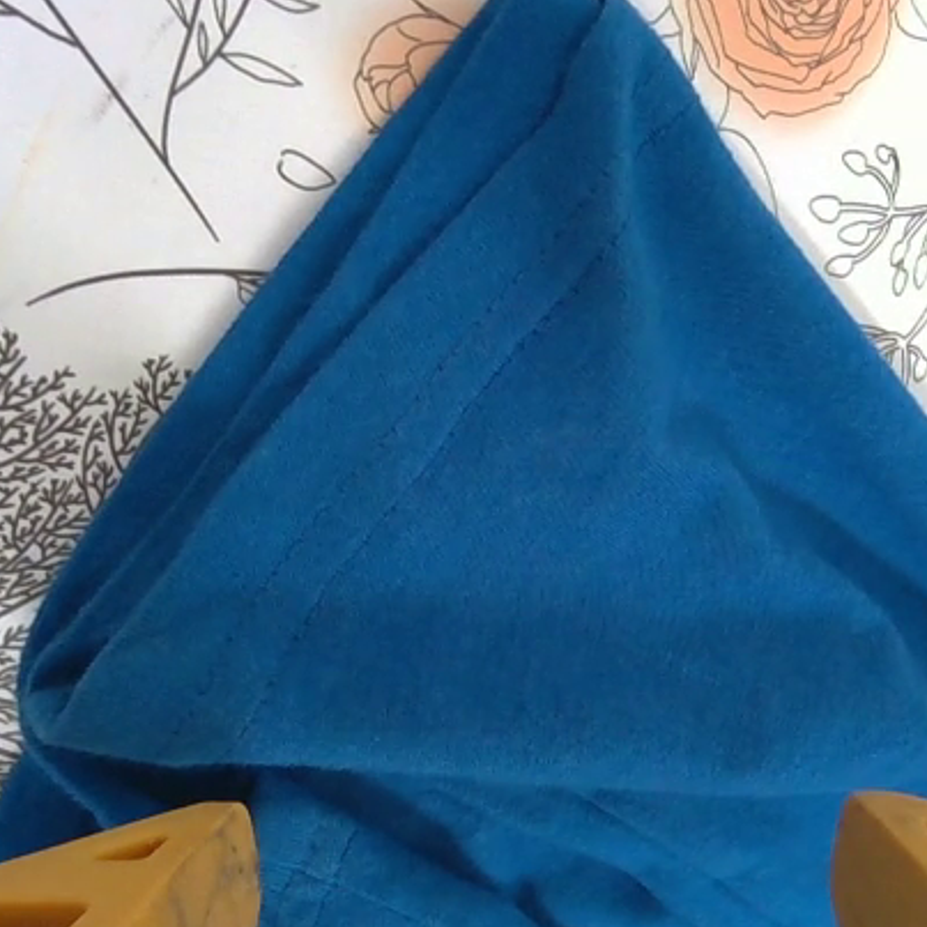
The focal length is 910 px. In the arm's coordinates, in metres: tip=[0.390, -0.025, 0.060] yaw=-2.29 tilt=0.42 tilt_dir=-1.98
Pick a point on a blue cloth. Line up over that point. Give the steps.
Blue cloth: at (544, 557)
Where the gripper would land: (440, 685)
Gap right in the image ≈ 0.018 m
Gap up in the image ≈ 0.014 m
Image right, in the arm's axes = (cos(yaw), sin(yaw)) = (cos(-2.29), sin(-2.29)) = (-0.659, -0.752)
Image up, in the arm's axes = (-sin(yaw), cos(yaw)) = (0.752, -0.659)
Move = gap right × image right + gap up × image up = 0.018 × (-0.659, -0.752) + 0.014 × (0.752, -0.659) = (-0.001, -0.023) m
Goal = tip + move = (0.390, -0.025) + (-0.001, -0.023) = (0.389, -0.048) m
Distance to move = √((-0.001)² + (-0.023)²) = 0.023 m
Lined up before the move (within 0.02 m)? 0.023 ≥ 0.02, so no
